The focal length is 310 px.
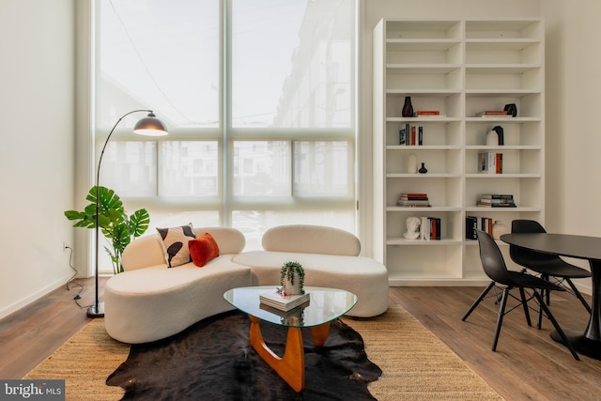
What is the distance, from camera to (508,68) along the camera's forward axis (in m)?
3.55

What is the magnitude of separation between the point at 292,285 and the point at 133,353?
116cm

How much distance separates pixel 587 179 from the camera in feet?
10.7

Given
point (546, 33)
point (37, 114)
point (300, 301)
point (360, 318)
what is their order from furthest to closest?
point (546, 33) → point (37, 114) → point (360, 318) → point (300, 301)

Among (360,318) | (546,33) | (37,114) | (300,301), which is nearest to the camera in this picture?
(300,301)

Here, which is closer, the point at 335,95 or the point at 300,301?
the point at 300,301

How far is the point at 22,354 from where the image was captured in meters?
2.01

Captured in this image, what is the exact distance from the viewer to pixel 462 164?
3.50 m

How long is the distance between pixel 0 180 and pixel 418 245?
432 centimetres

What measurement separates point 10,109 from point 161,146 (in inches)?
56.0

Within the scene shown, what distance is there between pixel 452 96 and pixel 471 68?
35cm

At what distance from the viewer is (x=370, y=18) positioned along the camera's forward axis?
3854 mm

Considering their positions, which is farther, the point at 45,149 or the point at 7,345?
the point at 45,149

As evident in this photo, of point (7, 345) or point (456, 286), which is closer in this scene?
point (7, 345)

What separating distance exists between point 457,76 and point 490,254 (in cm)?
231

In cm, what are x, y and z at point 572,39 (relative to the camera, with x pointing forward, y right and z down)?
(341, 303, -179)

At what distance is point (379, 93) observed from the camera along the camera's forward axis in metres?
3.62

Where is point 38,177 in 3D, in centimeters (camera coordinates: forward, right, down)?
(312, -268, -23)

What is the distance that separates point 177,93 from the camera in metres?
3.95

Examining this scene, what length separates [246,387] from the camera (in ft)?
5.45

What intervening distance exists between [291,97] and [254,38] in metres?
0.89

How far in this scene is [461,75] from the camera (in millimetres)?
3488

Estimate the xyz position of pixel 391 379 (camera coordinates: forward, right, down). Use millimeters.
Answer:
(1753, 519, 1028)
